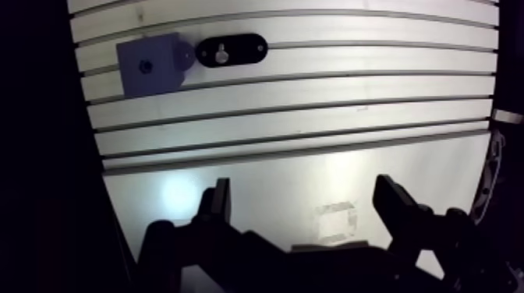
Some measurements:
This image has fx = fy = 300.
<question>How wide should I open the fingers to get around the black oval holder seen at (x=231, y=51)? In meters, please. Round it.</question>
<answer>0.04 m.</answer>
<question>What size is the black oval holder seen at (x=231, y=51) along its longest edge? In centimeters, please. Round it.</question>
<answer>11 cm.</answer>
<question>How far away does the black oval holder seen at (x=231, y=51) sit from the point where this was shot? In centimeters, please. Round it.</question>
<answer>42 cm.</answer>
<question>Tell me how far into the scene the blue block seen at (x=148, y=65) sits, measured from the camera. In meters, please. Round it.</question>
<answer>0.37 m.</answer>
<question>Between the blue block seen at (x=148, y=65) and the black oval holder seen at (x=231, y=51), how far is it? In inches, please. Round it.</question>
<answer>5 in.</answer>
